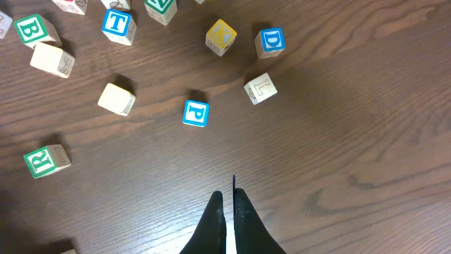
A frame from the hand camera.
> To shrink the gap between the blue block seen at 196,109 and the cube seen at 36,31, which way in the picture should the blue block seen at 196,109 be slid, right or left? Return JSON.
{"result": "left"}
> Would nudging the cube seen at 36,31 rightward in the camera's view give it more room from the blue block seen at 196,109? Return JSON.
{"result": "no"}
